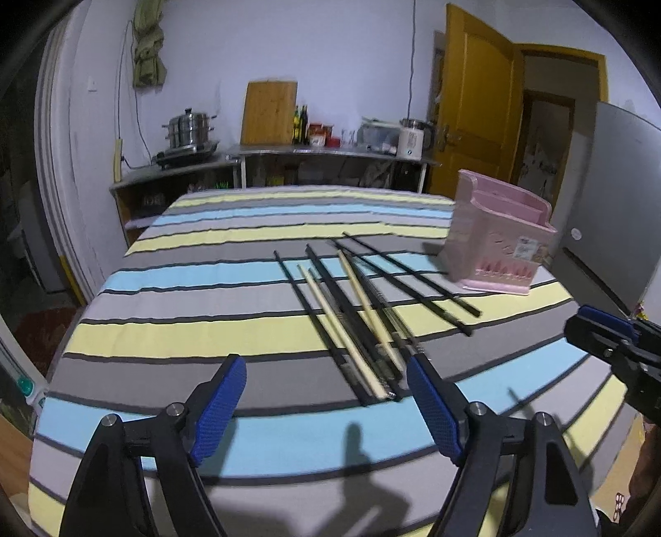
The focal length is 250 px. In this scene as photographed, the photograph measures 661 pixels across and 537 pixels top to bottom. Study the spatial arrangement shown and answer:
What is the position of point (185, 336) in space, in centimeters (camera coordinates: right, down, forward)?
(-13.4, 4.6, 21.1)

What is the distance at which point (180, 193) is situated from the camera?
3.796ft

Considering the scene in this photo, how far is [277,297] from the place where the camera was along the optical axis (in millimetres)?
265

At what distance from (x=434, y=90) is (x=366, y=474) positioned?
2.147 metres

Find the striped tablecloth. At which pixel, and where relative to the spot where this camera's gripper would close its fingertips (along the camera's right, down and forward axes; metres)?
(186, 331), offset (-0.135, 0.006, 0.085)

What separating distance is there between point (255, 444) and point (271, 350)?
0.278ft

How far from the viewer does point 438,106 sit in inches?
47.72

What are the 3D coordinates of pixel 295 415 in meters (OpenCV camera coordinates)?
(-0.023, 0.091, 0.165)

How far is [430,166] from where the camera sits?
139.3 cm

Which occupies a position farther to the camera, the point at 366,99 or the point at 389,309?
the point at 366,99

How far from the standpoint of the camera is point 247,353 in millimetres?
205

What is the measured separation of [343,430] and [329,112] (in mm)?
1738

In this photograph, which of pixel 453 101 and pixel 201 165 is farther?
pixel 453 101

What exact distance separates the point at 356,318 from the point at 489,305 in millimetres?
181

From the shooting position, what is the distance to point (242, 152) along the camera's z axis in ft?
3.524

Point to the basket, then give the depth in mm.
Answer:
[496, 248], 268 mm

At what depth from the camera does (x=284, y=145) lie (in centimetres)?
134.0

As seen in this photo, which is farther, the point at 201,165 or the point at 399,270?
the point at 201,165

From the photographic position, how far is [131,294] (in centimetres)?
24.5
